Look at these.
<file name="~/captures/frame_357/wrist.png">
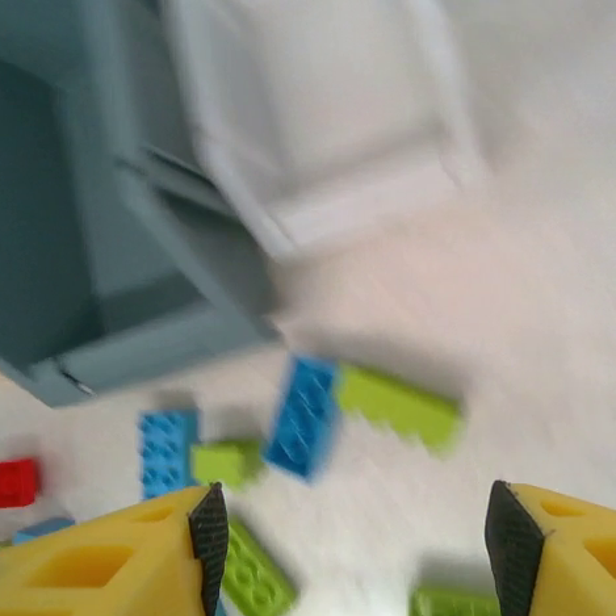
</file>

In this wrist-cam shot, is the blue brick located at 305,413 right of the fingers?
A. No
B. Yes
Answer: A
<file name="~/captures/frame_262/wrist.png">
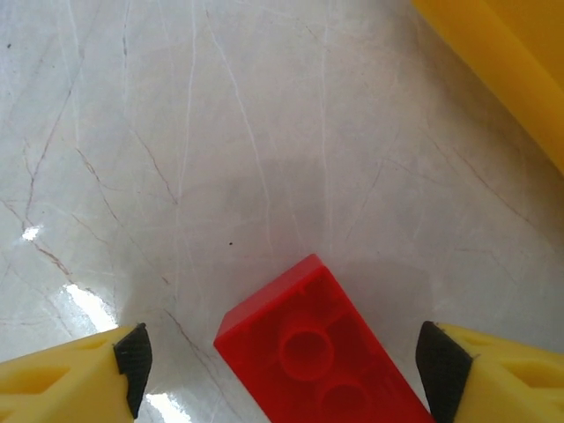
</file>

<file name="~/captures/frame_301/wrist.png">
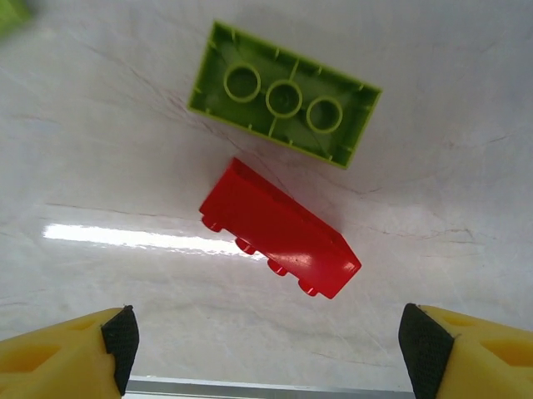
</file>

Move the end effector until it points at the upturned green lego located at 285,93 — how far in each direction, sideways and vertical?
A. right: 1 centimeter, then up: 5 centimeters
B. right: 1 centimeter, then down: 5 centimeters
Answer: A
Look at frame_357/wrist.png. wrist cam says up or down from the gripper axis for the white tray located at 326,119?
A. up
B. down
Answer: A
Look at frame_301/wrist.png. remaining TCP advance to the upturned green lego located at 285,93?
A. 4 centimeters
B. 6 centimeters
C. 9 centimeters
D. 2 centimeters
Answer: B
